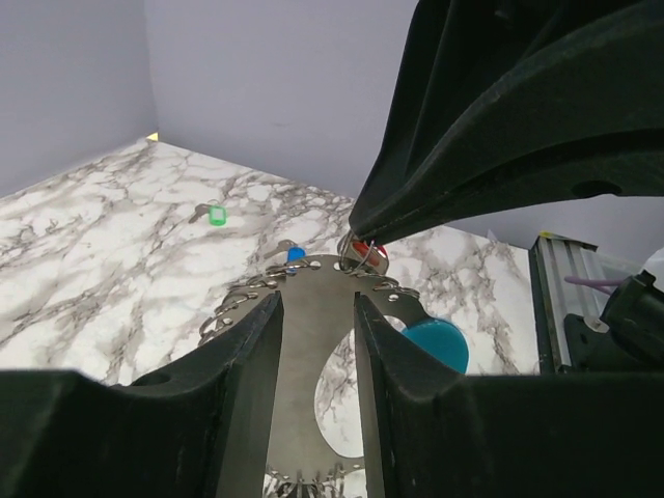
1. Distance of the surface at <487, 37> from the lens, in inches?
3.9 inches
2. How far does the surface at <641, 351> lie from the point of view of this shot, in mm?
365 millimeters
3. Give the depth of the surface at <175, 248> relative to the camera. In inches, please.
20.2 inches
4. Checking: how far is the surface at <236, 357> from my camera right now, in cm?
8.9 centimeters
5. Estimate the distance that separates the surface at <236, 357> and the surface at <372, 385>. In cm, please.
3.0 centimeters
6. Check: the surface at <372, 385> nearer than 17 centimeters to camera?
yes
